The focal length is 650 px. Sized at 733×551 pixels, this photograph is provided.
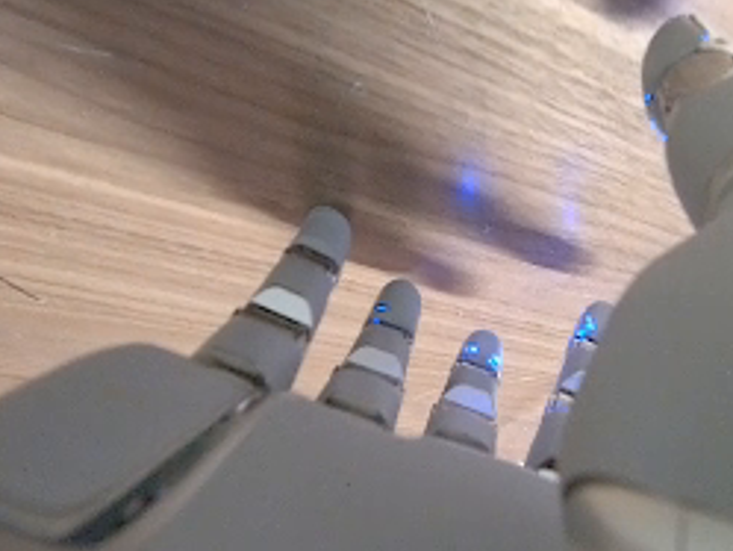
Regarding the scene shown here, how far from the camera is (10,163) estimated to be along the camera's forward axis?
0.621 ft

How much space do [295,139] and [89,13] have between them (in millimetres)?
48

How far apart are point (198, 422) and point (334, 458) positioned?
0.050 feet

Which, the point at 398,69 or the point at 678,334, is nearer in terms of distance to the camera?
the point at 678,334

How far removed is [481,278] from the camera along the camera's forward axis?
221 mm

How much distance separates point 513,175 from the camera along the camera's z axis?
0.584ft

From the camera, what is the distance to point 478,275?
219mm

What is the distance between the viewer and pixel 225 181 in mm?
189

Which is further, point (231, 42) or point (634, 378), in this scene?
point (231, 42)

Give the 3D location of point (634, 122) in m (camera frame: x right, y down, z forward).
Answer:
(0.069, -0.037, 0.158)

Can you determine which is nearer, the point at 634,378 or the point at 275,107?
the point at 634,378

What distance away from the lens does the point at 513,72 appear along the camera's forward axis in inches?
5.89

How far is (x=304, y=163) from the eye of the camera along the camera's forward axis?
0.181m

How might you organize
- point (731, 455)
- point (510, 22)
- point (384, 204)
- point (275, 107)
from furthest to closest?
point (384, 204)
point (275, 107)
point (510, 22)
point (731, 455)

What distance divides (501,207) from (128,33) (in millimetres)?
100

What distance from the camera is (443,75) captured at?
0.153 metres

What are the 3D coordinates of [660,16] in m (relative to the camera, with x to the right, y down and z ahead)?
(0.064, -0.053, 0.133)

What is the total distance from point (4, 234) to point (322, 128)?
10.2cm

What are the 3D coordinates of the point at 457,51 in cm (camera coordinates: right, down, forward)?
(2.1, -4.7, 14.7)

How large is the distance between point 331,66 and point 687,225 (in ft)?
0.388

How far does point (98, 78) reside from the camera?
16.4cm

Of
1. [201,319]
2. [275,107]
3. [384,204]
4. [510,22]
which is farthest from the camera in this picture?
[201,319]
